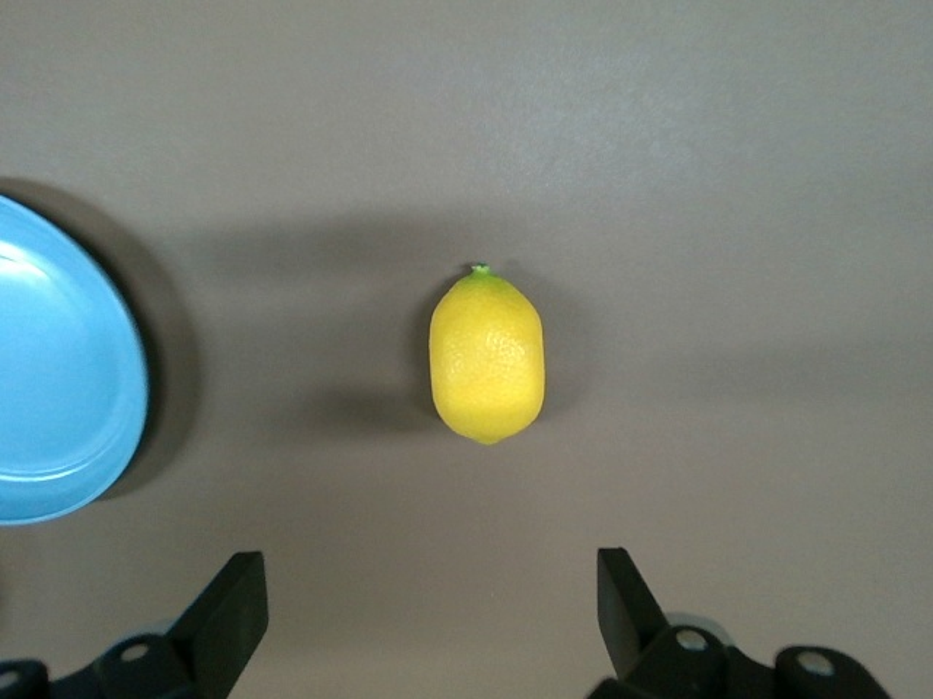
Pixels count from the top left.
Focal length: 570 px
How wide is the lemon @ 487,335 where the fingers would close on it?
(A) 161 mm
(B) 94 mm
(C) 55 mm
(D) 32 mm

C

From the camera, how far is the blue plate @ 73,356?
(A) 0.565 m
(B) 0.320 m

B

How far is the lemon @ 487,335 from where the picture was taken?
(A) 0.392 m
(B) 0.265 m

B

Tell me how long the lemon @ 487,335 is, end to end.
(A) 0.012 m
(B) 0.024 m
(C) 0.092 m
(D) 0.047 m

C

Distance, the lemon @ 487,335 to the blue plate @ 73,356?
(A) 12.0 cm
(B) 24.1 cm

B

